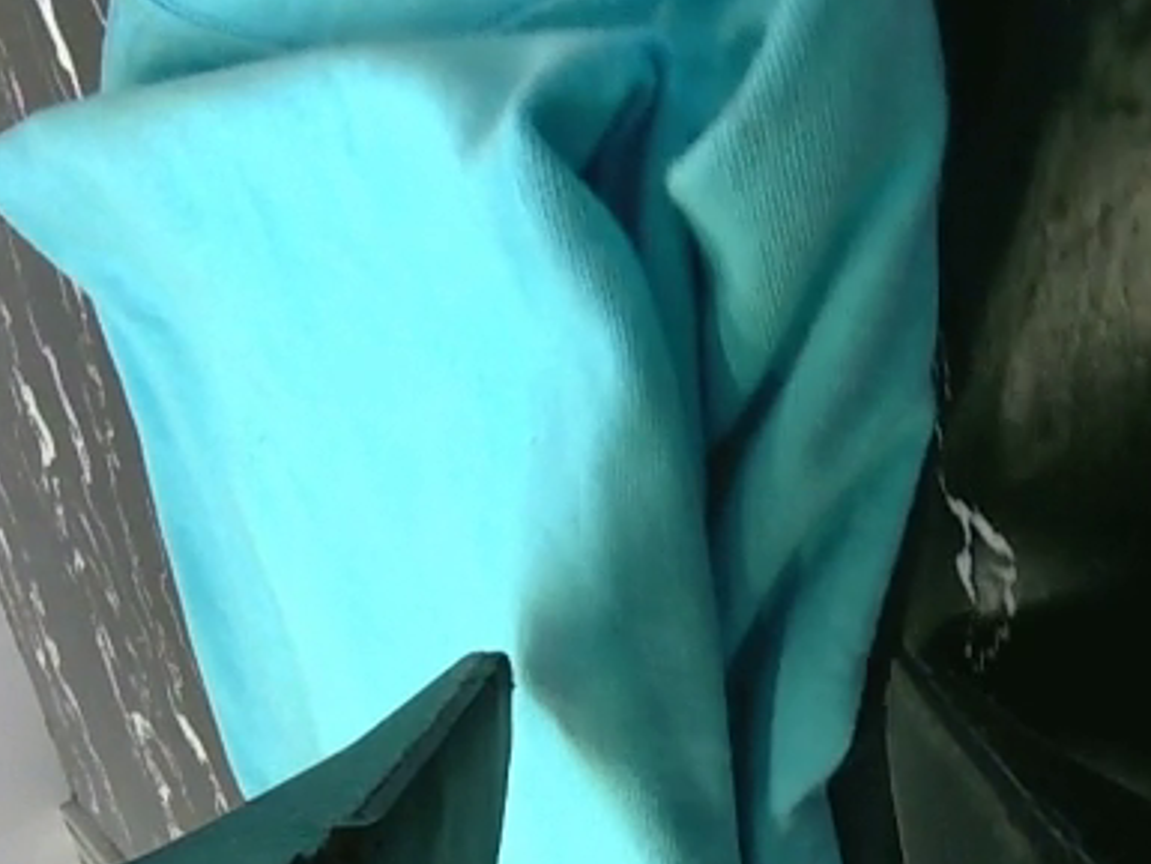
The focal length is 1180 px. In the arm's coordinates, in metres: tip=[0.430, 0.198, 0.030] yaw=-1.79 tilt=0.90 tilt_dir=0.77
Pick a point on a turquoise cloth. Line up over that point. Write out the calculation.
Turquoise cloth: pixel (497, 246)
Going straight down, the gripper lands at: (697, 679)
Gap right in the image ≈ -0.018 m
Gap up in the image ≈ 0.054 m
Image right, in the arm's axes = (cos(yaw), sin(yaw)) = (cos(-1.79), sin(-1.79)) = (-0.217, -0.976)
Image up, in the arm's axes = (-sin(yaw), cos(yaw)) = (0.976, -0.217)
Move = gap right × image right + gap up × image up = -0.018 × (-0.217, -0.976) + 0.054 × (0.976, -0.217) = (0.057, 0.006) m
Goal = tip + move = (0.430, 0.198) + (0.057, 0.006) = (0.487, 0.204) m
Distance to move = √(0.057² + 0.006²) = 0.057 m
Lined up to begin with (within 0.02 m)? 0.057 ≥ 0.02, so no
